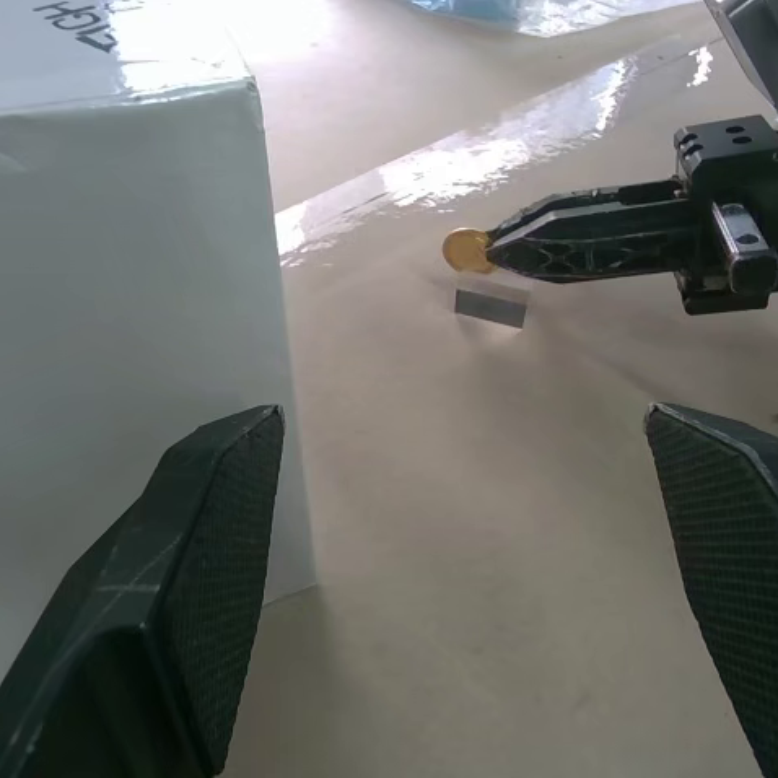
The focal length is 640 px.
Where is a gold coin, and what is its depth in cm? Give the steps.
Position in the image: (464, 248)
Opposite edges: (467, 228), (467, 272)
Apparent size = 272 − 228 = 44 px
Actual size ≈ 1.7 cm
Depth = focal length × actual size ÷ apparent size = 640 × 1.7 ÷ 44 = 24.7 cm
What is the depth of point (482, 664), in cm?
15.2
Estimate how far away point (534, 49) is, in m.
0.39
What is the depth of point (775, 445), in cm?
7.6
